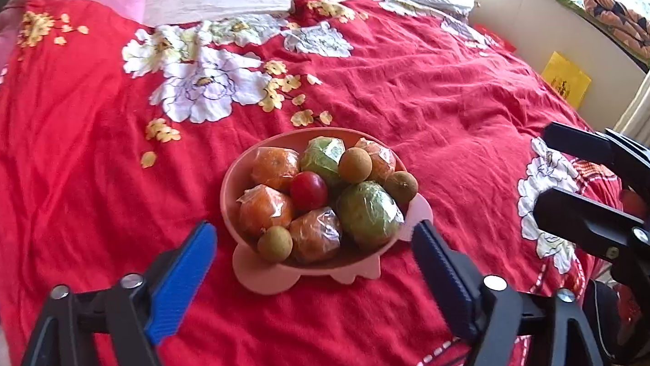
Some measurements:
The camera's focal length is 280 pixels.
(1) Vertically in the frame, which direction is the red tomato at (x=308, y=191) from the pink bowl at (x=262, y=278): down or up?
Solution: up
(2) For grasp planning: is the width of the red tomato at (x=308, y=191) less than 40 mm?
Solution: yep
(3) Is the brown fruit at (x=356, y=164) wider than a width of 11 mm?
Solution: yep
